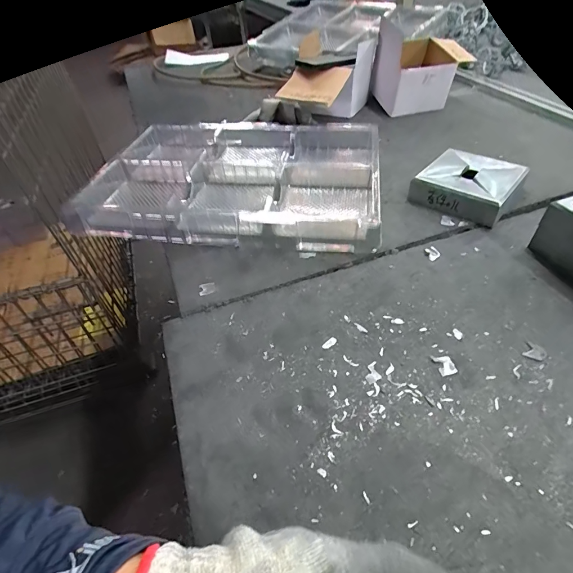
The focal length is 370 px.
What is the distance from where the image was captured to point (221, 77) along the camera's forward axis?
41.58 inches

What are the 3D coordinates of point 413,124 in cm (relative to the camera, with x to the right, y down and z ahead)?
(27.3, -34.8, 78.9)

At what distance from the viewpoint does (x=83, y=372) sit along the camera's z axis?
1063 mm

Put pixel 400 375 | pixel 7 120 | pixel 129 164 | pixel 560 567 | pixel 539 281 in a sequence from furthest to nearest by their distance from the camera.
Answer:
pixel 7 120
pixel 129 164
pixel 539 281
pixel 400 375
pixel 560 567

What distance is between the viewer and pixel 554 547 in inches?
10.25

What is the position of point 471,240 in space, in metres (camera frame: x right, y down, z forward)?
(0.255, -0.063, 0.506)

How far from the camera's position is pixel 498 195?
0.509 meters

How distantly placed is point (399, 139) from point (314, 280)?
16.98 inches

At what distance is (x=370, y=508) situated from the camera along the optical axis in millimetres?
286

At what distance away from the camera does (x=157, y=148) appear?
0.741 metres

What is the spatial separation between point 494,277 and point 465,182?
16.3 centimetres

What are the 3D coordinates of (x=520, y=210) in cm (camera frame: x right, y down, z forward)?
(34.9, -11.3, 54.8)

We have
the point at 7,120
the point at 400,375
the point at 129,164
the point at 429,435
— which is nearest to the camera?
the point at 429,435

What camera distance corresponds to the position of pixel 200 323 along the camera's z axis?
16.95 inches

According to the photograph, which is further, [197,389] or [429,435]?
[197,389]

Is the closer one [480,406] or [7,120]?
[480,406]

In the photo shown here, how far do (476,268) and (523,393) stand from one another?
6.93 inches

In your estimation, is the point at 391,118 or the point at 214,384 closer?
the point at 214,384

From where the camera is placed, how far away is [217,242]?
52.7cm

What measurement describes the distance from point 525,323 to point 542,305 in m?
0.041

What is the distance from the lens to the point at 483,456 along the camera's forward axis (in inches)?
12.11

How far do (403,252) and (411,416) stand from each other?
9.17 inches

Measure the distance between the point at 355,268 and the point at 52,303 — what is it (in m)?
0.798
